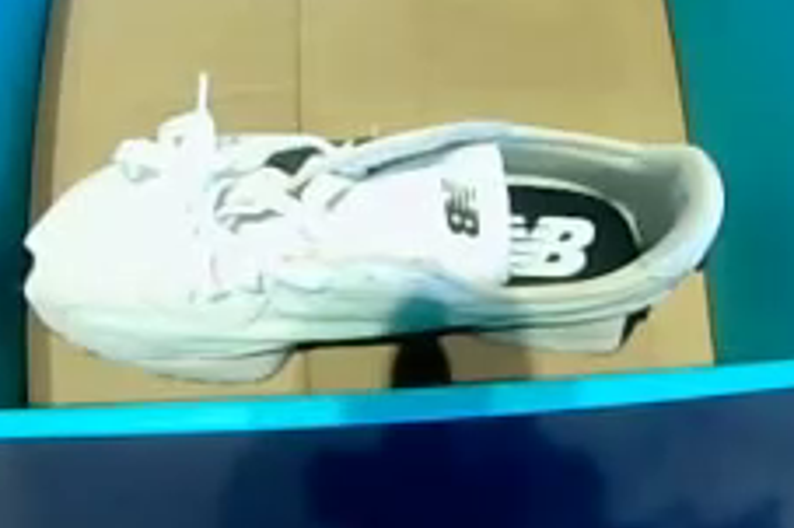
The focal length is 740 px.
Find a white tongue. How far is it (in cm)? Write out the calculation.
Position in the image: (438, 211)
Edge pixels: (330, 213), (508, 213)
Span in pixels = 508 - 330 = 178 px
Actual span ≈ 6.4 cm
Distance from the camera = focal length · actual span / span in pixels = 740 · 6.4 / 178 = 26.6 cm
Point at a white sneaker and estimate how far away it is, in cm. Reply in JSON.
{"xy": [204, 257], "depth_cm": 26.0}
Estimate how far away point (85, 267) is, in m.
0.270
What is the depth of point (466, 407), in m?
0.219
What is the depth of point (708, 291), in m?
0.376
